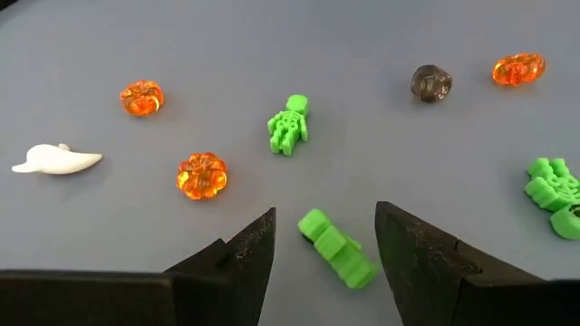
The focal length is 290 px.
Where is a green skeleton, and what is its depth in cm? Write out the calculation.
Pixel: (286, 125)
Opposite edges: (267, 124), (306, 125)
Size in the image = sqrt((306 - 267)^2 + (125 - 124)^2) = 39 px
True size: about 2.0 cm
Depth = focal length * true size / size in the image = 290 * 2.0 / 39 = 14.9 cm
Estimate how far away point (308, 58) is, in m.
0.20
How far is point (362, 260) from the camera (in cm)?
10.5
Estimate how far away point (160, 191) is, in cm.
14.2
